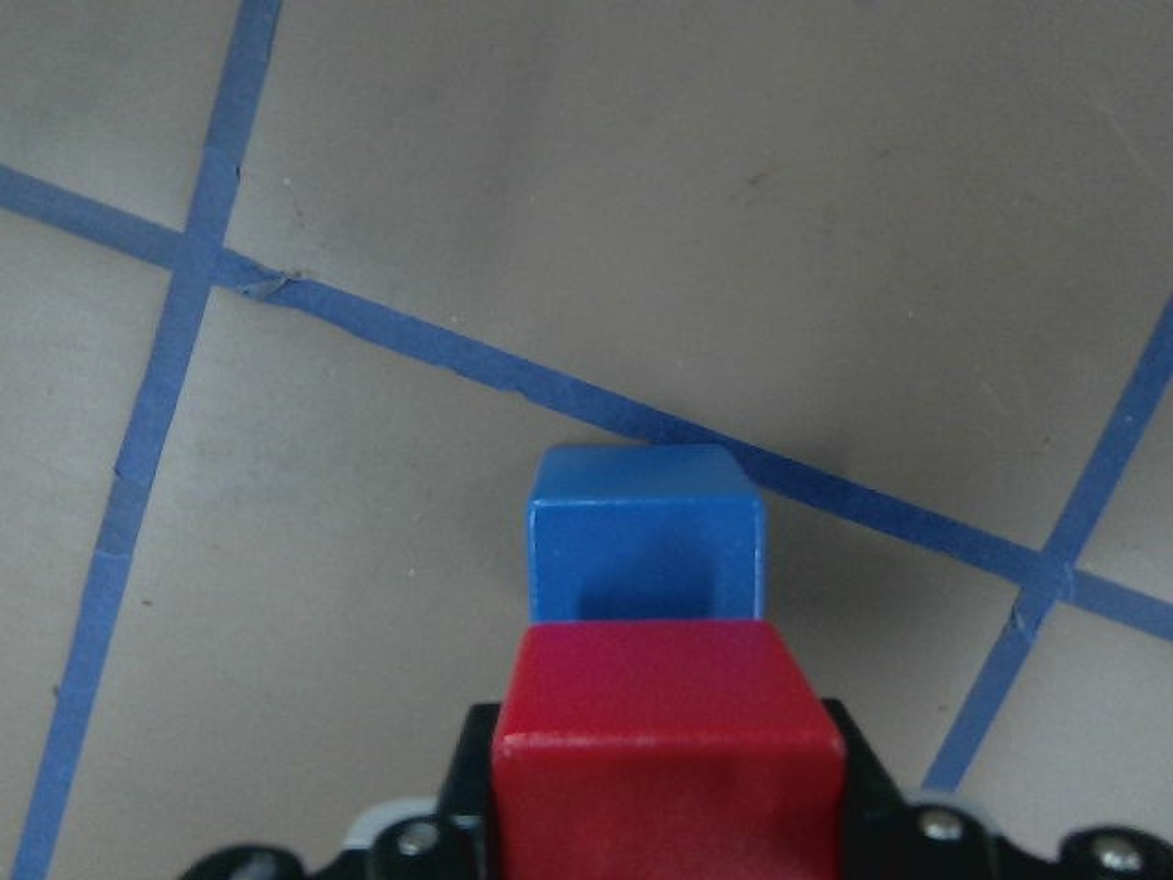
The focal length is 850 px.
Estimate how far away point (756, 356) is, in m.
0.216
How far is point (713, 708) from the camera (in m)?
0.132
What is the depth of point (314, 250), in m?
0.212
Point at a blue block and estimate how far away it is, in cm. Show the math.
Pixel: (642, 536)
Edge pixels: (526, 535), (764, 530)
Apparent size = √((764 − 526)² + (535 − 530)²) = 238 px
Real size ≈ 4.9 cm
Distance from the camera = focal length × real size / apparent size = 850 × 4.9 / 238 = 17.5 cm
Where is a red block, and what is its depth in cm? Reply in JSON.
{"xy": [669, 736], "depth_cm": 12.6}
